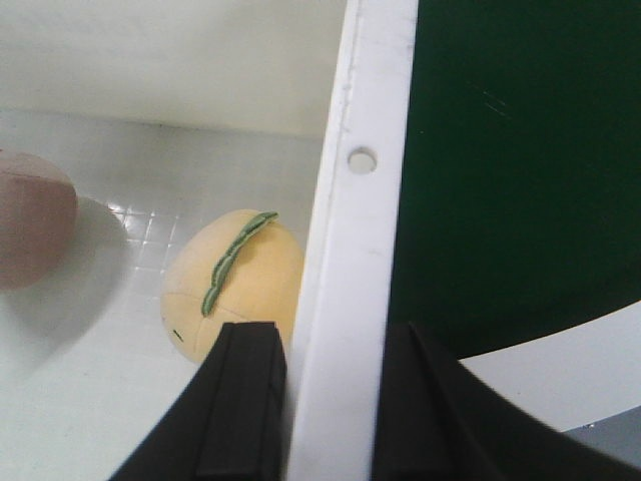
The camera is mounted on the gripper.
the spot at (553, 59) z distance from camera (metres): 0.455
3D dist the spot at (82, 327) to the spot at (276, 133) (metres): 0.187
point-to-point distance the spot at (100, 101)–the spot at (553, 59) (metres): 0.387
